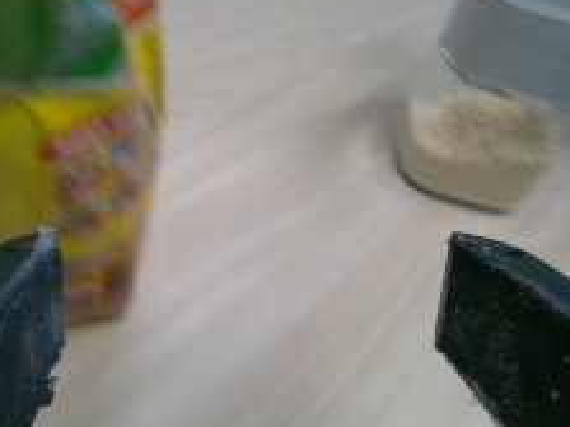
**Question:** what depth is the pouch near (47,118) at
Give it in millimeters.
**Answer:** about 128 mm

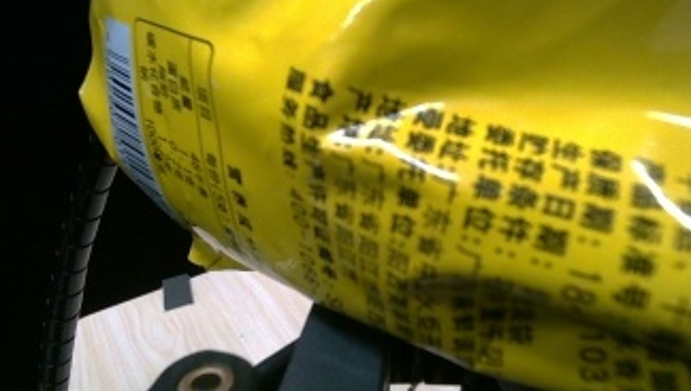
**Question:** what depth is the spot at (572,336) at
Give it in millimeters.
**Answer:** about 52 mm

